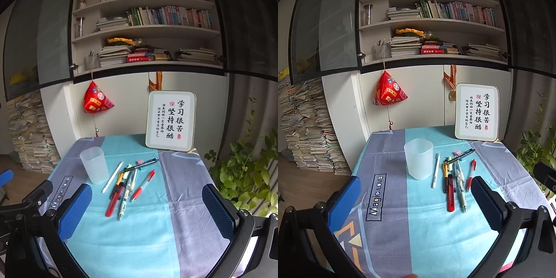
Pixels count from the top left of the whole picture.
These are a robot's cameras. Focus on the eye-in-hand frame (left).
Question: what is the distance from camera to the framed calligraphy sign at [171, 121] minus the distance to the red pen at [143, 185]
(in cm)
Answer: around 14.3 cm

Question: distance from the red pen at [143, 185] to the black pen at [141, 165]? (in cm)
Answer: around 8.0 cm

Question: Is the plant at [253, 171] in excess of 20 cm from the lens? Reply YES or NO.
Answer: YES

Question: Given 83 cm, is the black pen at [141, 165] nearer the camera than that? Reply YES or NO.
Answer: YES

Question: Work out which of the white pen at [112, 176] and the red utility knife at [114, 201] is closer to the camera.
Answer: the red utility knife

Question: How far is the red utility knife at [114, 201] located from the framed calligraphy sign at [171, 121]? (in cm)
Answer: around 35.7 cm

